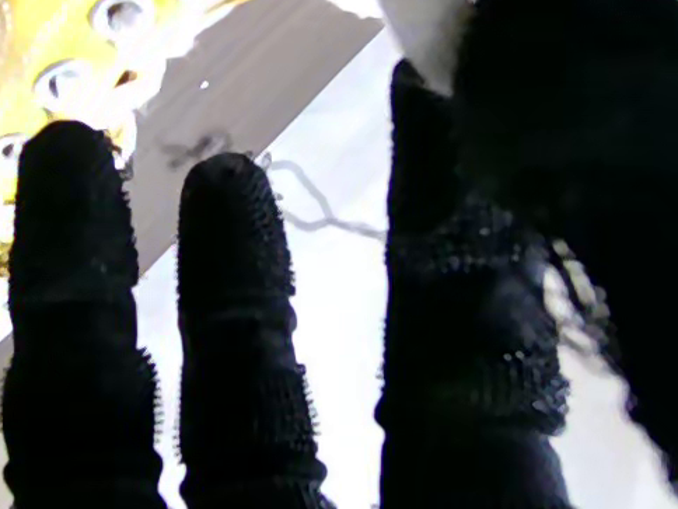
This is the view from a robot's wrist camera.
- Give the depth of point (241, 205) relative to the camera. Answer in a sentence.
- In camera coordinates, point (241, 205) has a depth of 135 millimetres.
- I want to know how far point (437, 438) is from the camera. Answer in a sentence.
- The distance from the camera to point (437, 438) is 110 millimetres.
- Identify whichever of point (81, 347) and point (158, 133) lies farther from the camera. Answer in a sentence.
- Of the pair point (81, 347) and point (158, 133), the one farther out is point (158, 133).
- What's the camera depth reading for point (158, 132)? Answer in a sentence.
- From the lens, point (158, 132) is about 401 millimetres away.
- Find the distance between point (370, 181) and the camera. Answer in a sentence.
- Relative to the camera, point (370, 181) sits at a depth of 642 millimetres.
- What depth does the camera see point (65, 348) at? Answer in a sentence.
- Point (65, 348) sits 111 millimetres from the camera.
